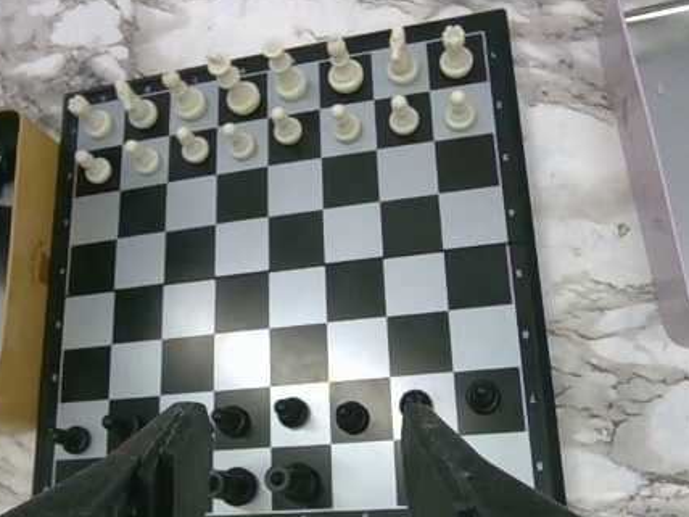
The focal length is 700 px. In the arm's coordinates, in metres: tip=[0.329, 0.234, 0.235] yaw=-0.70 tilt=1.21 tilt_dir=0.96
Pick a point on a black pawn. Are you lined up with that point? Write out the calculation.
Black pawn: at (292, 409)
Where the gripper would land if lowered vertically: (423, 501)
Gap right in the picture ≈ -0.061 m
Gap up in the picture ≈ 0.046 m
Picture right, in the arm's axes = (cos(yaw), sin(yaw)) = (cos(-0.70), sin(-0.70)) = (0.765, -0.644)
Picture up, in the arm's axes = (-sin(yaw), cos(yaw)) = (0.644, 0.765)
Move = gap right · picture right + gap up · picture up = -0.061 · (0.765, -0.644) + 0.046 · (0.644, 0.765) = (-0.017, 0.074) m
Goal = tip + move = (0.329, 0.234) + (-0.017, 0.074) = (0.312, 0.308) m
Length of the move = √((-0.017)² + 0.074²) = 0.076 m
Lined up (within 0.02 m)? 0.076 ≥ 0.02, so no
